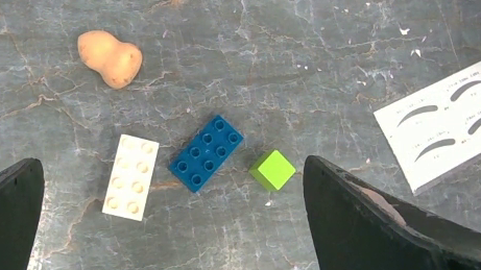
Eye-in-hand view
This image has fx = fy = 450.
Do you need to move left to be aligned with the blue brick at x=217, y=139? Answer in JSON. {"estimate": false}
